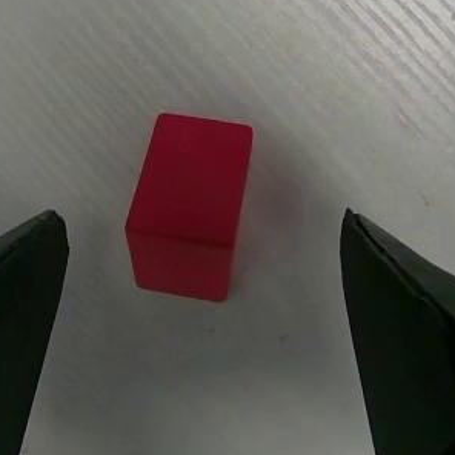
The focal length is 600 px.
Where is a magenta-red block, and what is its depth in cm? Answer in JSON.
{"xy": [185, 217], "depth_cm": 16.2}
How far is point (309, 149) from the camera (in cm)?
18.3
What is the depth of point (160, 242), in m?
0.162
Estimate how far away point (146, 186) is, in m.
0.167
